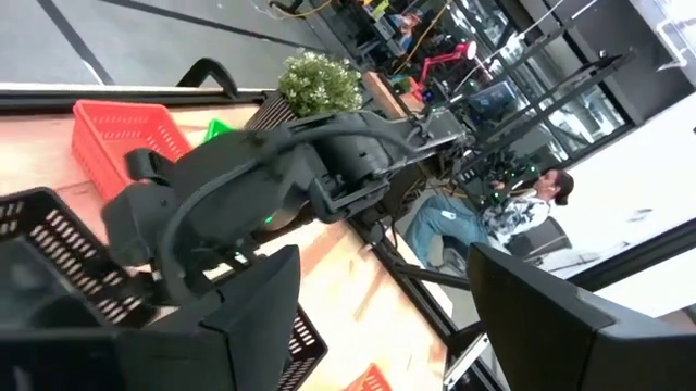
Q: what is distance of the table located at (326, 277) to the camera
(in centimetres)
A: 64.6 centimetres
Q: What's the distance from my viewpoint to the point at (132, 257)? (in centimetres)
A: 22.6 centimetres
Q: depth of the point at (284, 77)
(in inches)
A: 25.3 inches
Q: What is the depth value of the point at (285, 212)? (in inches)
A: 9.1 inches
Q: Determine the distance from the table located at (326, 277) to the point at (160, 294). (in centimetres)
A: 38.5 centimetres
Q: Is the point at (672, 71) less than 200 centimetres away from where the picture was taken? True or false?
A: False
